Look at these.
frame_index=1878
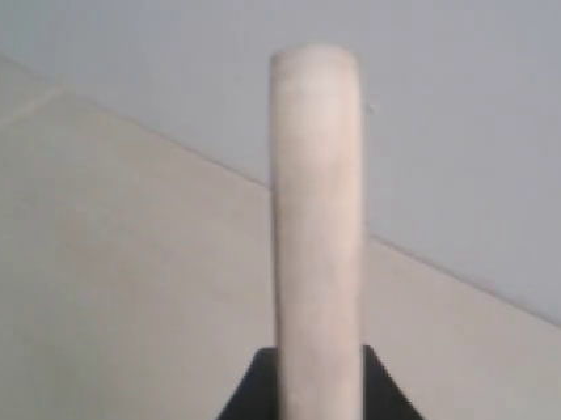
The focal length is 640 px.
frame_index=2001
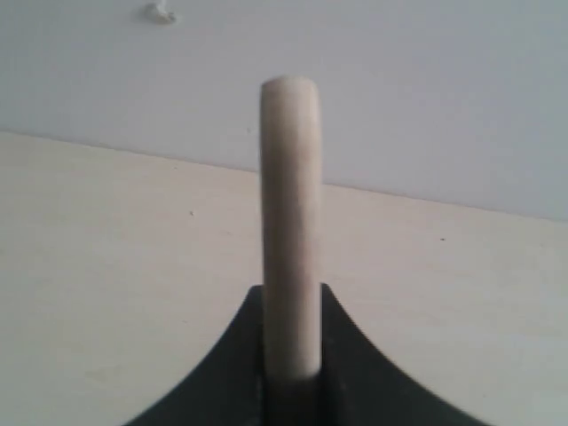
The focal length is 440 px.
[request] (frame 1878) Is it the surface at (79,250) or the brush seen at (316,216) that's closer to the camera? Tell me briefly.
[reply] The brush seen at (316,216) is the nearer one.
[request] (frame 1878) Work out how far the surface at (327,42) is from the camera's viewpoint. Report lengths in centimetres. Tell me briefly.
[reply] That's 37.2 cm.
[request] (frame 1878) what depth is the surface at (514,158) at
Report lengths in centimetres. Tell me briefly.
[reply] The camera is 32.1 cm from the surface at (514,158).
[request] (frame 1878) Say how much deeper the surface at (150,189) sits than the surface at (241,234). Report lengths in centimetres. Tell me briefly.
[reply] The surface at (150,189) is 8.0 cm farther back.
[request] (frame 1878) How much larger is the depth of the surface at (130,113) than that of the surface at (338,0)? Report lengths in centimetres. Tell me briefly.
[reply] By about 33.5 cm.
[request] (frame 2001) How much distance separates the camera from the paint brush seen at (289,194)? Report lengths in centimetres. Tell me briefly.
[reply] Approximately 7.2 cm.
